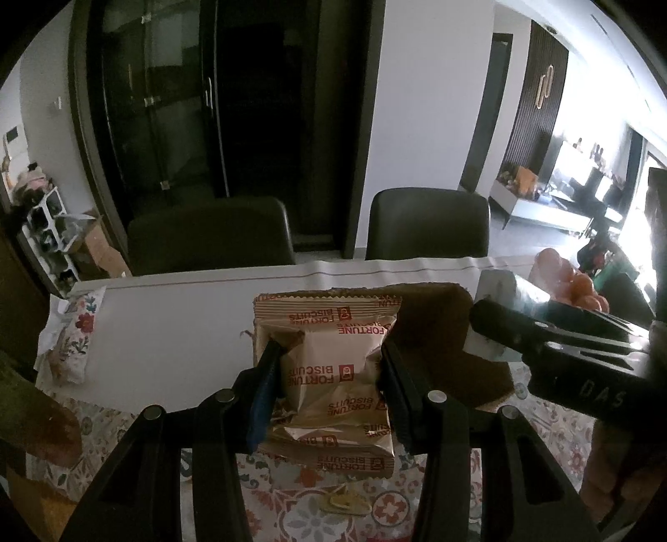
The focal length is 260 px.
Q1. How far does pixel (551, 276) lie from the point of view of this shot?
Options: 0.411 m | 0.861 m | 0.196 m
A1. 0.411 m

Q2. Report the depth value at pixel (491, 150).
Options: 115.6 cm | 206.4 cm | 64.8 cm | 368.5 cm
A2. 206.4 cm

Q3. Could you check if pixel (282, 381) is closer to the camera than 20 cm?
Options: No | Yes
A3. Yes

